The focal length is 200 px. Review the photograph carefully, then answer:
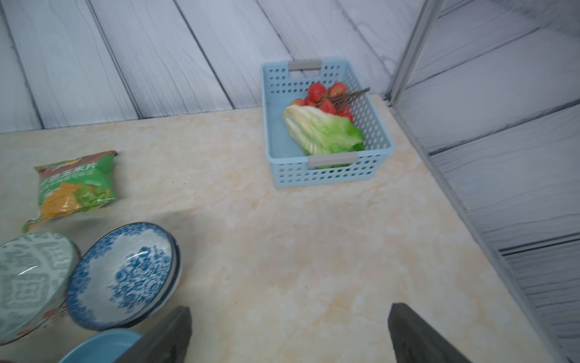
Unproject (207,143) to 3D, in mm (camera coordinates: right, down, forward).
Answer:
(-169, -92, 431)

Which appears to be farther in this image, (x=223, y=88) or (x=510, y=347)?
(x=223, y=88)

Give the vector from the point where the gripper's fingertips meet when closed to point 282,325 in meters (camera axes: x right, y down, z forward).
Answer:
(-0.006, 0.112, 0.168)

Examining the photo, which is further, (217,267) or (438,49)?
(438,49)

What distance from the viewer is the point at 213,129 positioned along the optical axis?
453mm

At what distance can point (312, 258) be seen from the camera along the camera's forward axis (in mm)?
306

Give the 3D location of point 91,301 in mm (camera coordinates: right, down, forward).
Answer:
(-222, 118, 230)

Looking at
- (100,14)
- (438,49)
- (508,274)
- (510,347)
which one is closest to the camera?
(510,347)

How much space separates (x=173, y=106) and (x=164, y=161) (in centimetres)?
18.0

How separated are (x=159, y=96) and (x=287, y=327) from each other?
53.9 centimetres

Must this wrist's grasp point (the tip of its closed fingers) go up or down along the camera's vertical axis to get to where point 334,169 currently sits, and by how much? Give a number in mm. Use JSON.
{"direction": "up", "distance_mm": 83}

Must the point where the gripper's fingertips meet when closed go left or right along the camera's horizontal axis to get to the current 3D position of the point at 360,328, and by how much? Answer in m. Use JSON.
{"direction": "right", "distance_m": 0.094}

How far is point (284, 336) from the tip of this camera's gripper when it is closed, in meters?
0.203

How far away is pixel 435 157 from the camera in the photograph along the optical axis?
44.7 cm

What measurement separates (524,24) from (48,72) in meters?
0.870

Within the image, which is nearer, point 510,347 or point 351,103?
point 510,347

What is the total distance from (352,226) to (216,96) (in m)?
0.433

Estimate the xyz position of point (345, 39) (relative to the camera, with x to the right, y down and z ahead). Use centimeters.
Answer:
(13.4, -32.1, 46.5)

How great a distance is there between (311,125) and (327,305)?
26.2 cm

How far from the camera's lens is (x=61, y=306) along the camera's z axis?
0.732ft

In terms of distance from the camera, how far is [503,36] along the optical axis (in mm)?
336

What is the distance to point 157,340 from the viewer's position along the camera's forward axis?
0.229 feet

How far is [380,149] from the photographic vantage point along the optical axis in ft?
1.020

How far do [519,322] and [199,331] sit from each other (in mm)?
417

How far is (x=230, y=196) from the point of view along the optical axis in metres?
0.363

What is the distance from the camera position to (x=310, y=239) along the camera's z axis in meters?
0.322

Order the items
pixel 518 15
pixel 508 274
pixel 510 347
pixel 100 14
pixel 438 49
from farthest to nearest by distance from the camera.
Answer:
pixel 438 49, pixel 100 14, pixel 518 15, pixel 508 274, pixel 510 347
